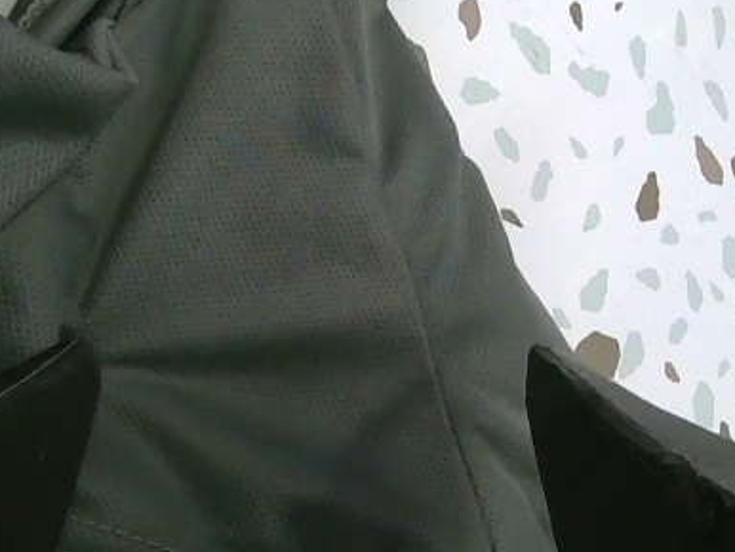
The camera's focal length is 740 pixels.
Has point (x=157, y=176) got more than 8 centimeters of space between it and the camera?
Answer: Yep.
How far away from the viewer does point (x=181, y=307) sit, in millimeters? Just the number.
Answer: 149
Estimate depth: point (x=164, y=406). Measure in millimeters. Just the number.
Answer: 150
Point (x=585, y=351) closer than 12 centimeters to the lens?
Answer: Nope.
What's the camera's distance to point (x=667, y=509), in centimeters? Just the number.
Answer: 8.7
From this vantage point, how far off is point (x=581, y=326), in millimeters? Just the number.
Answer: 231
